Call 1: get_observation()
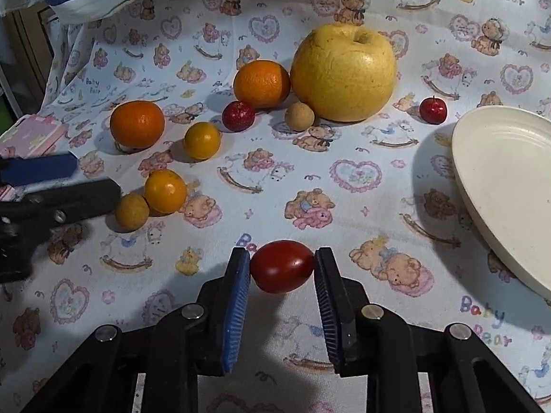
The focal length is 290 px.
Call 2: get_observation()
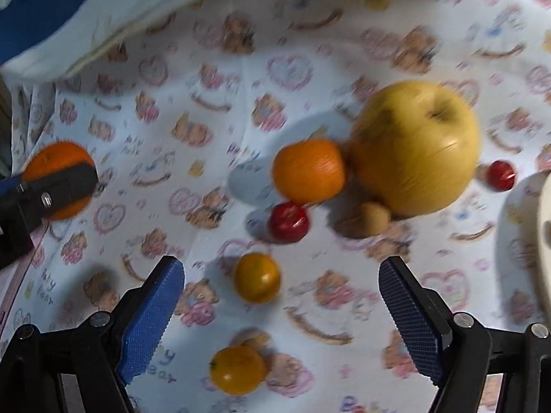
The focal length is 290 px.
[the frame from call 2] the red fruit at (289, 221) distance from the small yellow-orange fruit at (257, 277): 4.2cm
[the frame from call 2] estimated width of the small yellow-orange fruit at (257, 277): 2.8cm
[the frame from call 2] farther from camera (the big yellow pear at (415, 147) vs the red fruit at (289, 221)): The red fruit
